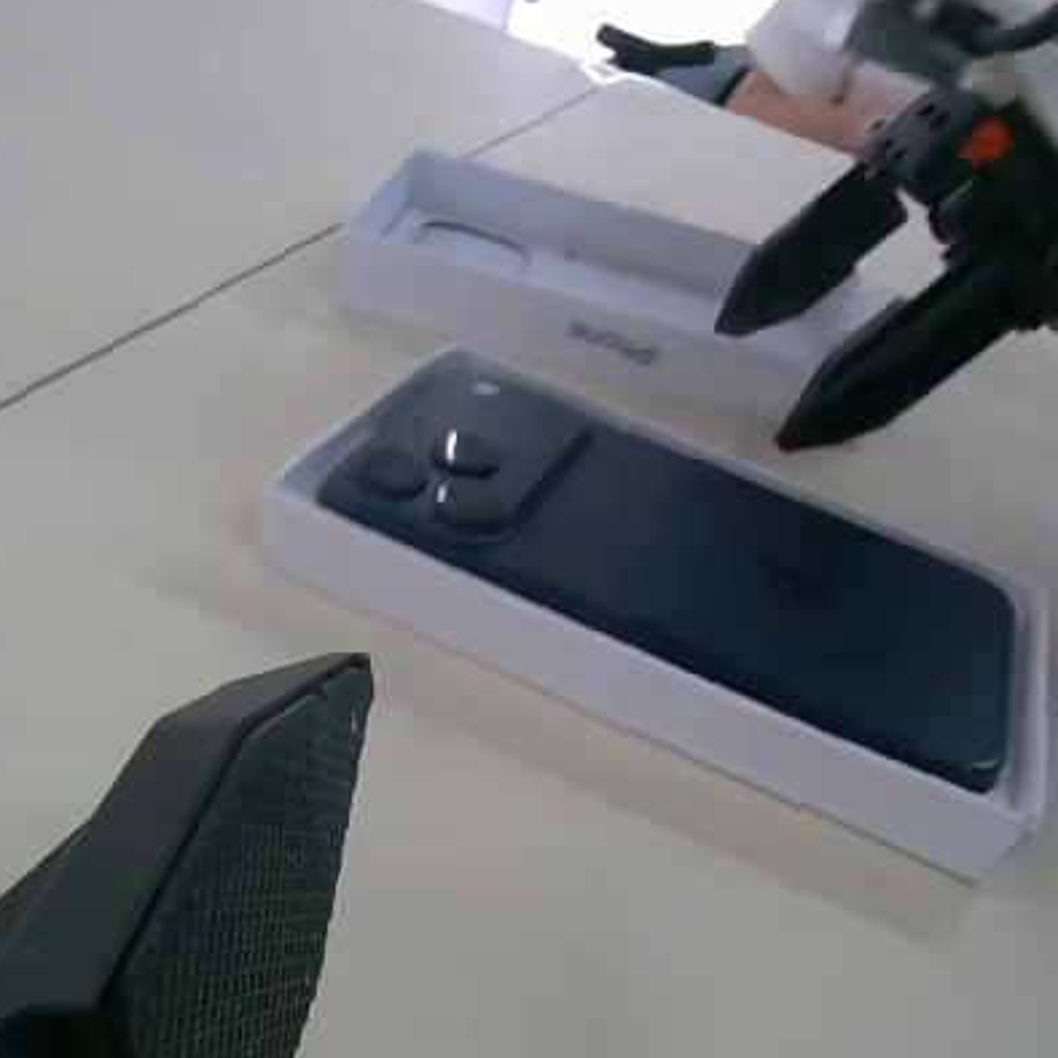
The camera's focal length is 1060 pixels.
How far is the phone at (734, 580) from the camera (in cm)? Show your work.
Real span ≈ 15.8 cm
Endpoints: (361, 421), (1011, 699)
Span in pixels = √((1011 - 361)² + (699 - 421)²) = 707 px
Distance from the camera = focal length · real span / span in pixels = 1060 · 15.8 / 707 = 23.7 cm
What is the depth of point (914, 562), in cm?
26.0
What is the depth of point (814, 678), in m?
0.214
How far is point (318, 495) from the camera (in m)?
0.223
